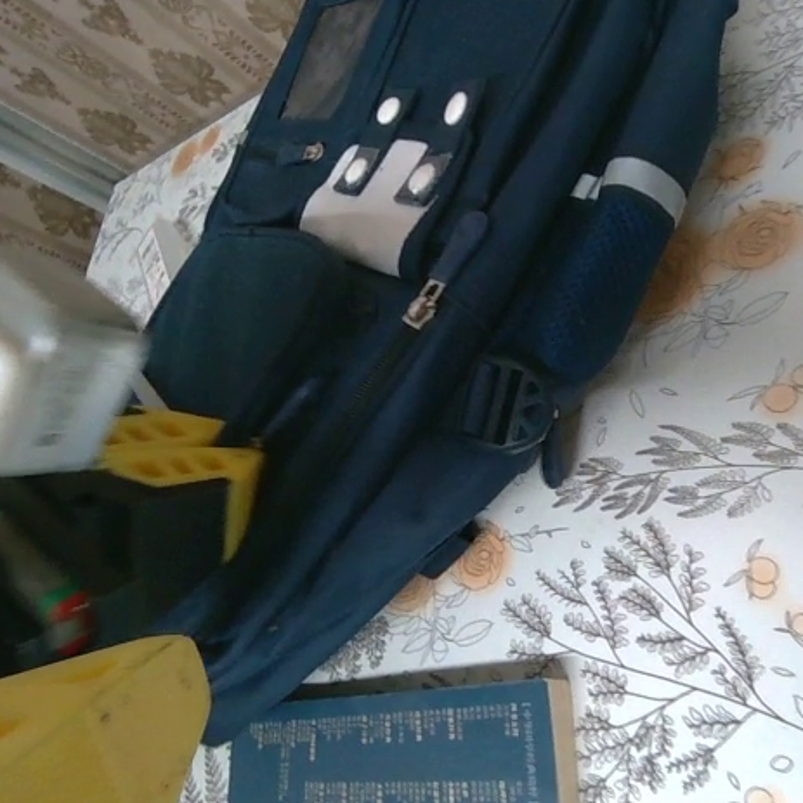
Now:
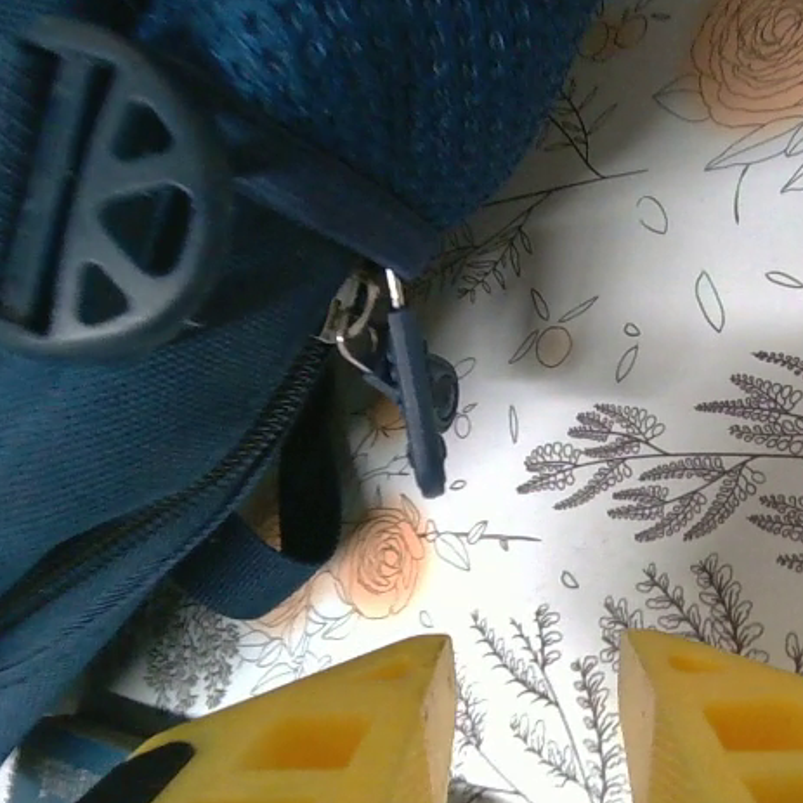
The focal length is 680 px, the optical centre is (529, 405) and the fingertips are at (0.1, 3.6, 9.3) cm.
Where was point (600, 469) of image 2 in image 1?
[594, 489]
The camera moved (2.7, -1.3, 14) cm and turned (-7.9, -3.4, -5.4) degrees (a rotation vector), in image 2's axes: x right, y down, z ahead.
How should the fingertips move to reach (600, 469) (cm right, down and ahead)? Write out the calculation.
Match in image 1: (594, 489)
Lens distortion: small
With the camera's turn undone = (594, 489) rotated by (7.9, 3.4, 5.4) degrees = (631, 403)
Parallax in y = 403 - 469 = -66 px
Pixels from centre = 403 - 405 = -2 px
Depth = (focal length · move down - pixels from centre · move ahead) / parallax = (680 · (-1.3) - (-2) · 14) / (-66) = (-884 - (-28)) / (-66) = -856 / (-66) = 13.0 cm
Right of the camera = (x - centre x) · depth / focal length = (600 - 529) · 13.0 / 680 = 1.4 cm
Down from the camera = (y - centre y) · depth / focal length = (469 - 405) · 13.0 / 680 = 1.2 cm
From the fingertips = (right, down, depth) - fingertips = (1.4, 1.2, 13.0) - (0.1, 3.6, 9.3) = (1.3, -2.4, 3.7) cm
Between the fingers? no
